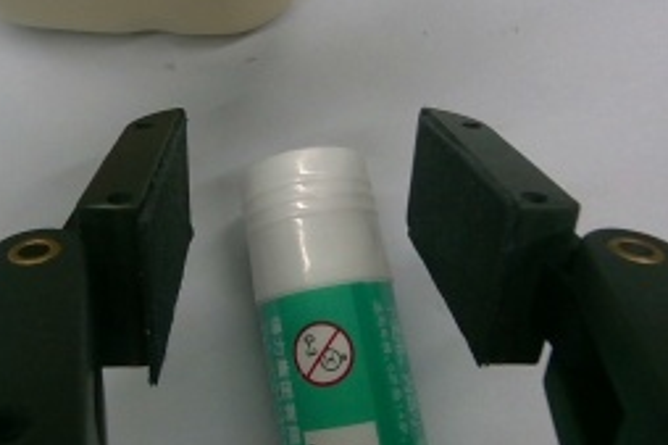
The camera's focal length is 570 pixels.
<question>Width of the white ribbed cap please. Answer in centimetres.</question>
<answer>approximately 2.3cm</answer>
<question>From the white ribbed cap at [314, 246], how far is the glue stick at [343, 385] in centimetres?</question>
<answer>approximately 2.3cm</answer>
